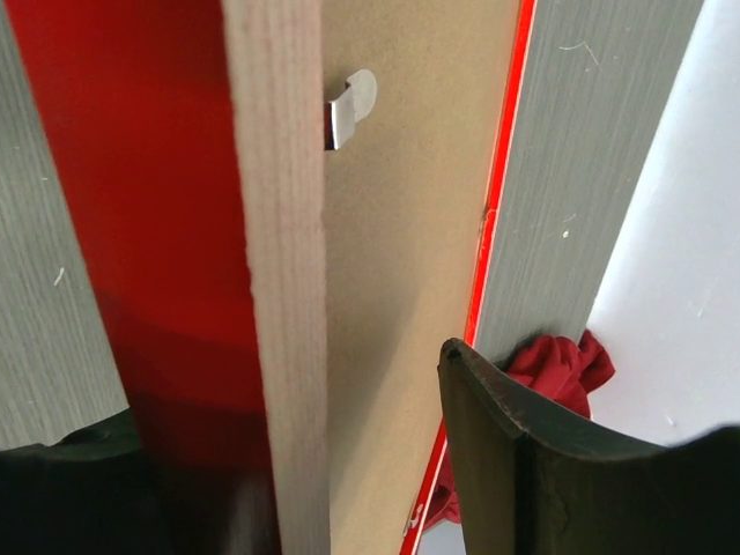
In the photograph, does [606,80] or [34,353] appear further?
[606,80]

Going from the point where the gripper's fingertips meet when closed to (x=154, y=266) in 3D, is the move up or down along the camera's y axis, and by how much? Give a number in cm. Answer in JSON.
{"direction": "up", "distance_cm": 2.1}

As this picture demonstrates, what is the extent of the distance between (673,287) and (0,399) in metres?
0.600

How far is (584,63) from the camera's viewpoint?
1.263ft

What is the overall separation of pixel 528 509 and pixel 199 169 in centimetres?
6.2

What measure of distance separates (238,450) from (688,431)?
2.139 ft

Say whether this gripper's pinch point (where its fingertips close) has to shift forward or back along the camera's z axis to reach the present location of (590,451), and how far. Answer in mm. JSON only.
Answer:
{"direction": "back", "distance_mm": 85}

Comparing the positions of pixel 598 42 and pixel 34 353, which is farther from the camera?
pixel 598 42

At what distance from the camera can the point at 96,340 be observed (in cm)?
25.8

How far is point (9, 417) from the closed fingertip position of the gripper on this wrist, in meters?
0.212

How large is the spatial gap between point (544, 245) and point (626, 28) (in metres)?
0.188

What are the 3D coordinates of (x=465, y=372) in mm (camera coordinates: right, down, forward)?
(22, 22, 114)

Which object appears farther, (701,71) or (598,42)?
(701,71)

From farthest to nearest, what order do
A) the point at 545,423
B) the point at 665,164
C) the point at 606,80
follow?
the point at 665,164, the point at 606,80, the point at 545,423

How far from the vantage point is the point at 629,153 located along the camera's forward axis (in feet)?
1.592

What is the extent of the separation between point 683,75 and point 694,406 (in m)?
0.352

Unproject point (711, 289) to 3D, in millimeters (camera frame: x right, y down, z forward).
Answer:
(353, 13, 516)

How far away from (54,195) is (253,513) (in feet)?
0.673

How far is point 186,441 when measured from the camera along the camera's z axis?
2.48 inches

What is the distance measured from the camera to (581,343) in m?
0.634

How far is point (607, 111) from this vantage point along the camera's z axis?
432mm

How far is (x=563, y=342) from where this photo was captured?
531 millimetres

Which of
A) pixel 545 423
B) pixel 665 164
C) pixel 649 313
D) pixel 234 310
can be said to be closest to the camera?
pixel 234 310

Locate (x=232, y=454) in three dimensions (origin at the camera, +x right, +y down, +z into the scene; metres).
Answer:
(-0.017, 0.023, 0.063)

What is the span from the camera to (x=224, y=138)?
0.151 ft

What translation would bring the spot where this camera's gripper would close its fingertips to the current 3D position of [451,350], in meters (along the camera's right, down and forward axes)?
(0.026, -0.001, -0.018)

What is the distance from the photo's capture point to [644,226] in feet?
1.812
